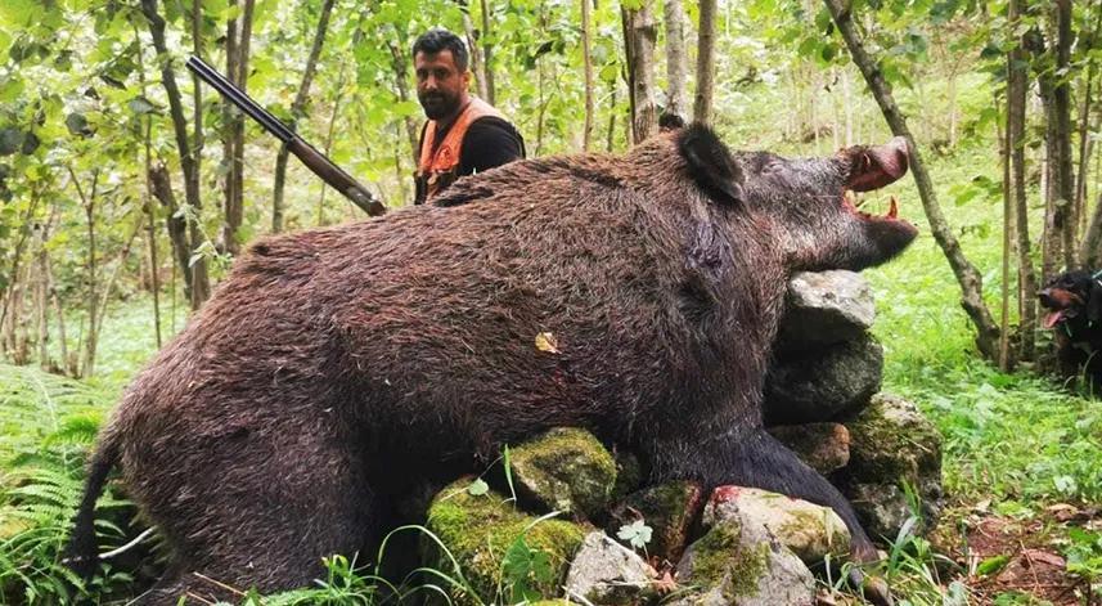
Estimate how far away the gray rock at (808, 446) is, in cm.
362.5
